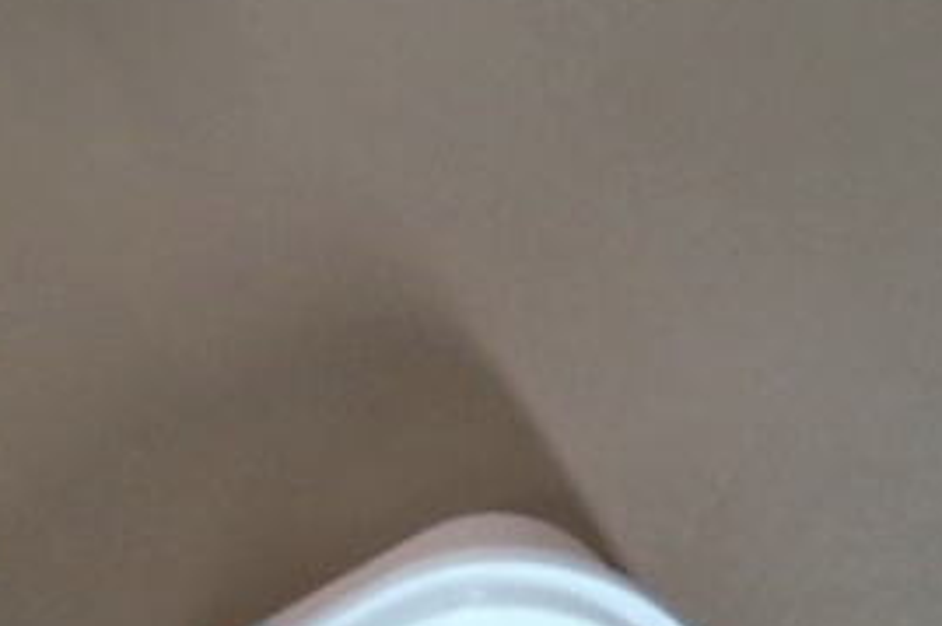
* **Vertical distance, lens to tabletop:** 46.0 centimeters
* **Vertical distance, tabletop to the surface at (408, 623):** 15.3 centimeters
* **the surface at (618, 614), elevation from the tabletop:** 14.6 centimeters
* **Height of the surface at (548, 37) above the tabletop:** 0.0 centimeters
